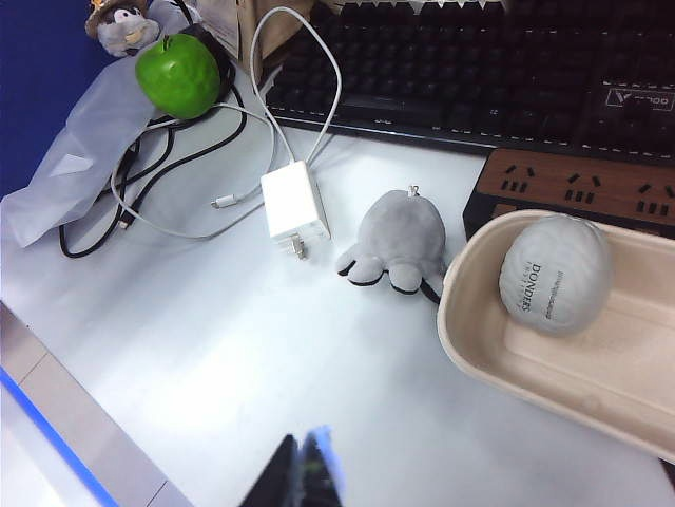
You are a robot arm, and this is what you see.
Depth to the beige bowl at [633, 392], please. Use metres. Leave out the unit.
0.280

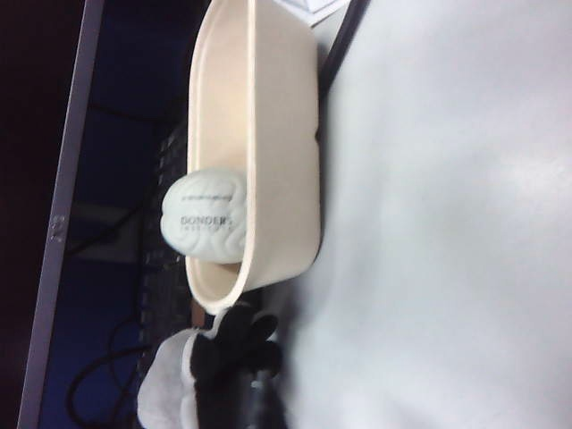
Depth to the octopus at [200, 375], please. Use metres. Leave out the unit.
0.192

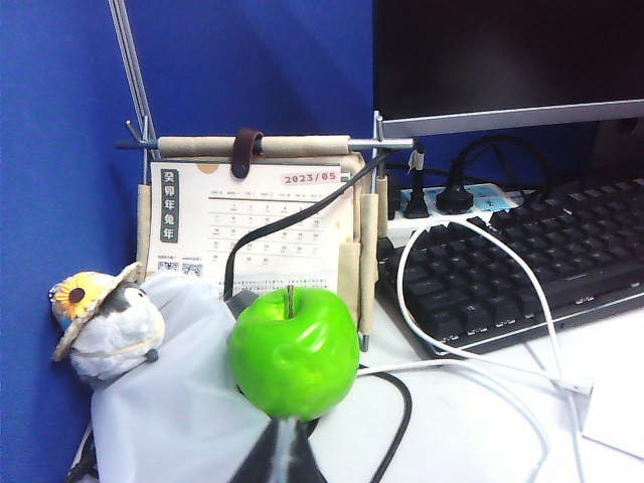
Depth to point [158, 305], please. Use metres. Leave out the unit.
0.336

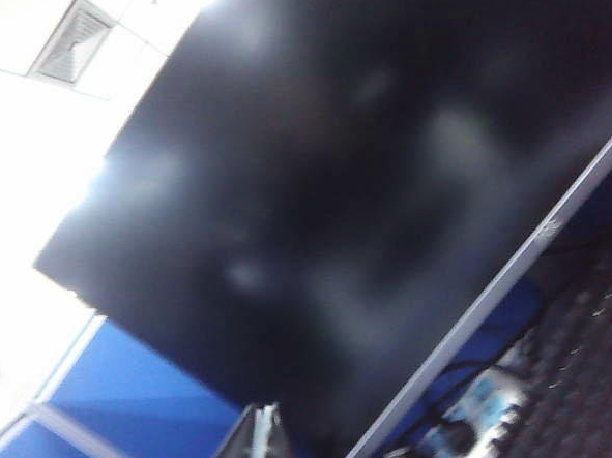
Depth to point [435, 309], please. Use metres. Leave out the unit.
0.434

